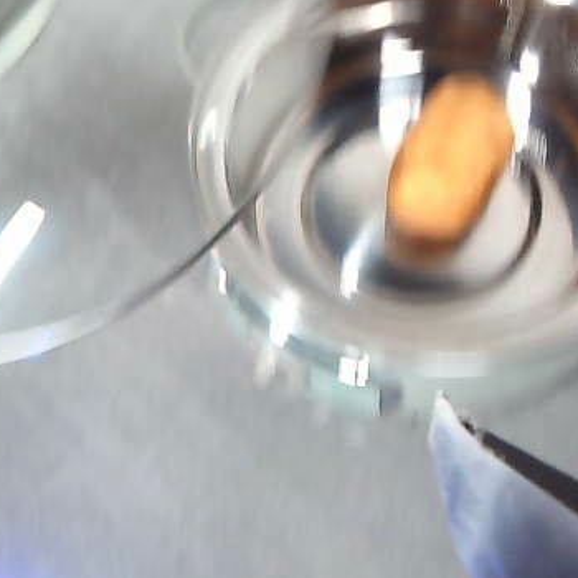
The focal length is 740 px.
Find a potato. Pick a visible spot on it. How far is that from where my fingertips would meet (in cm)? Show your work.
Where the fingertips would meet: at (199, 425), depth ≈ 13.4 cm
Potato: at (453, 164), depth ≈ 38.4 cm
Ahead = object depth − fingertip depth = 38.4 − 13.4 = 25.0 cm
Right of the fingertips ≈ 13.0 cm
Down from the fingertips ≈ -8.6 cm
Straight-line distance = √(ahead² + right² + down²) = √(25.0² + 13.0² + (-8.6)²) = 29.5 cm
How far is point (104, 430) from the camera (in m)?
0.477
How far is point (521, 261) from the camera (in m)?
0.429
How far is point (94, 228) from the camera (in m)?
0.525
